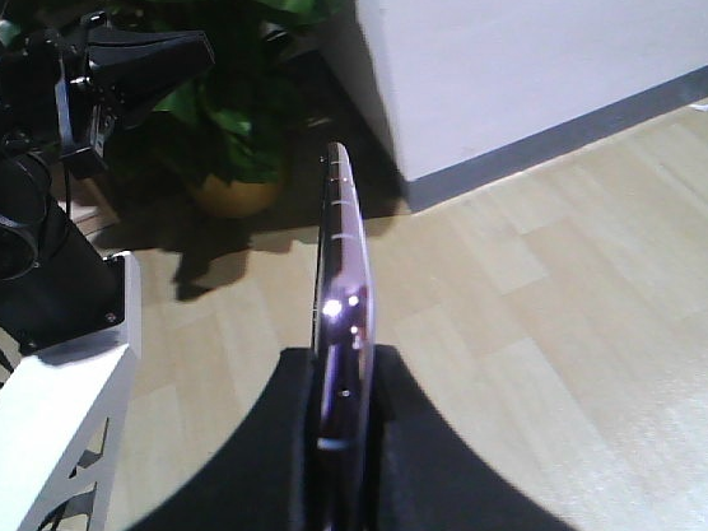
For this image, determine the depth of pixel 228,451. -> 0.09 metres
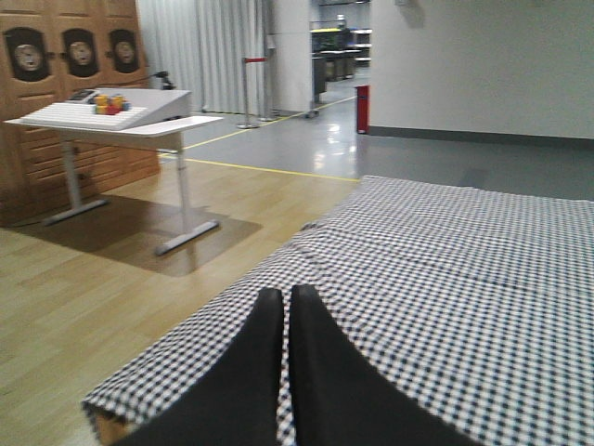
For this image, determine the depth of pixel 40,97. -> 3.01 metres
